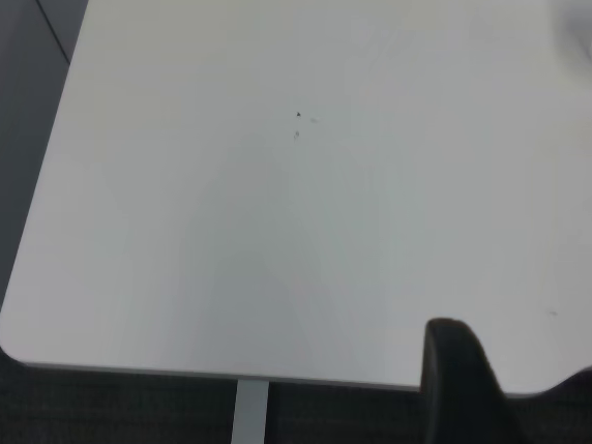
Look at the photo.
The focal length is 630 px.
[request] between the tabletop seen at (219, 223) and point (287, 42) which is further from camera
[reply] point (287, 42)
[request] closer to camera: point (410, 247) or point (586, 71)?
[reply] point (410, 247)
[request] Checking: how far is point (556, 116) from my camera right now? A rough figure will do.
[reply] about 552 mm
[request] What distance is point (315, 151) from the camera at? A rough figure will do.
[reply] about 540 mm
[request] How much distance lies between point (315, 151) and the tabletop seen at (219, 223), point to point? A rough figure will do.
[reply] about 103 mm
[request] What is the distance between point (217, 202) and point (156, 122), measured point to point? A rough figure will do.
[reply] about 100 mm
[request] Is the separation between point (156, 122) and the camera under 300 mm? True or false?
[reply] false
[request] From this vantage point, how far off is point (217, 202)? A rough figure will do.
[reply] about 519 mm
